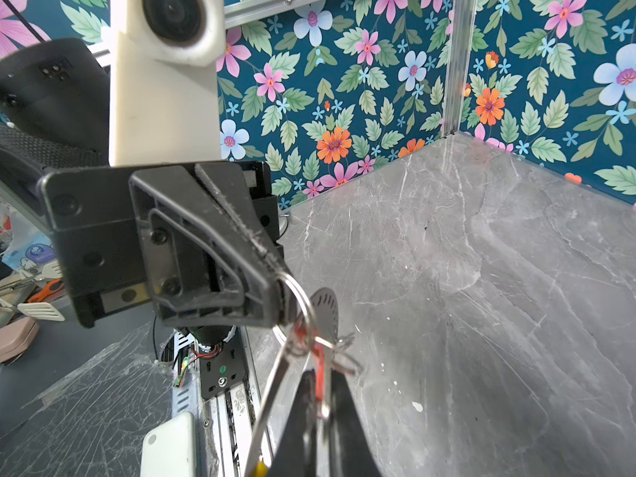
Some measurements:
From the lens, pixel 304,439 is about six centimetres away.
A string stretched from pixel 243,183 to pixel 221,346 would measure forty centimetres.
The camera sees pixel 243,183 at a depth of twelve centimetres.
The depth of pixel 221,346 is forty-five centimetres.
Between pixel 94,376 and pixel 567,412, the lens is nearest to pixel 567,412.
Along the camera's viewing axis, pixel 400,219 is fifty-eight centimetres out.
